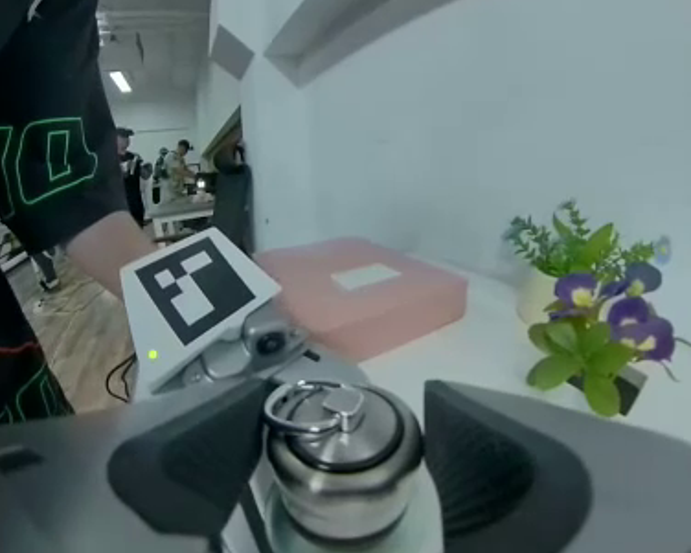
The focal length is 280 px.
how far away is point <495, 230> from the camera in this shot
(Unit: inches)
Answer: 19.2 in
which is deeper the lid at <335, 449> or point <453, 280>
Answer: point <453, 280>
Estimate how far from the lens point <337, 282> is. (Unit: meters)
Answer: 0.379 m
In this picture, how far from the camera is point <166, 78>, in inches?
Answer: 121.4 in
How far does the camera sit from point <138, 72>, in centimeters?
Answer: 278.9 cm
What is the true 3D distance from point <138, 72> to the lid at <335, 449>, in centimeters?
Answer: 499.8 cm
